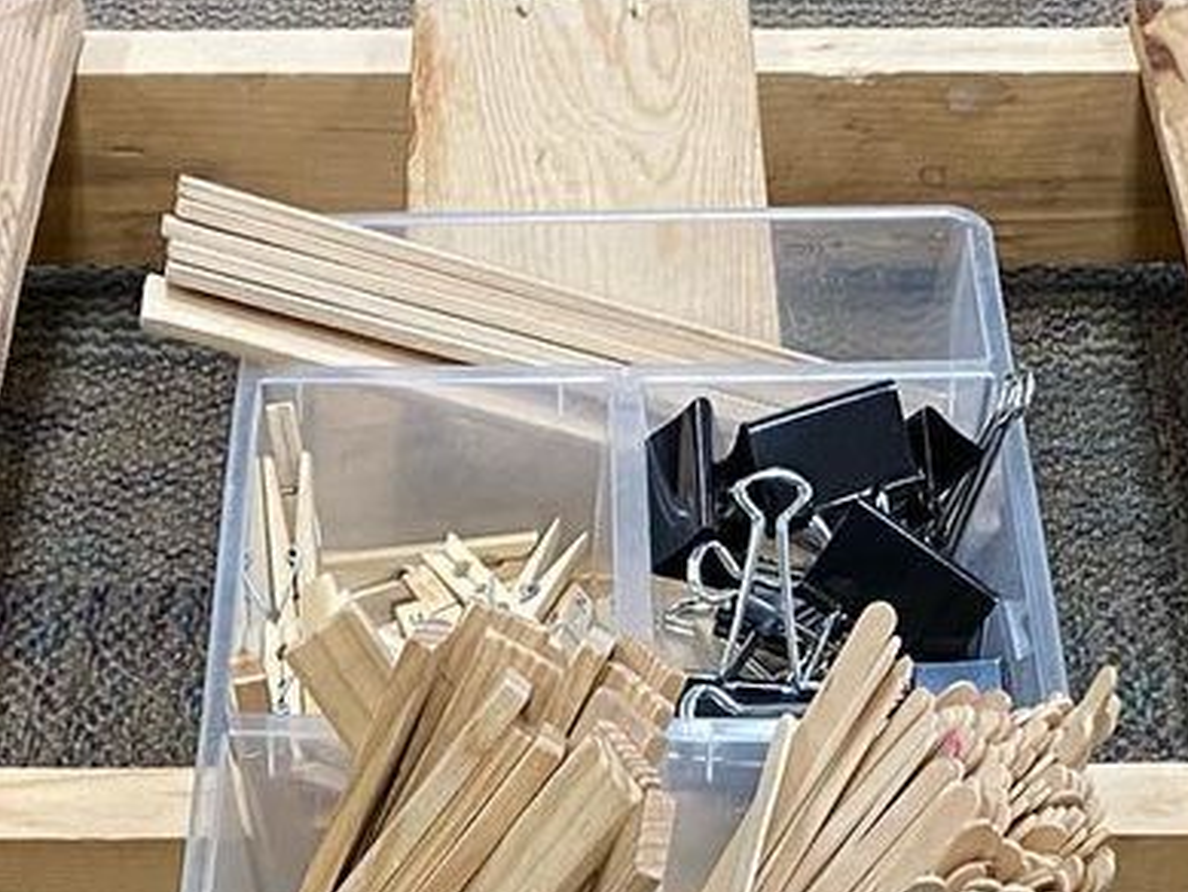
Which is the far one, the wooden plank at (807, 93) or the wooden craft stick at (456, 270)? wooden plank
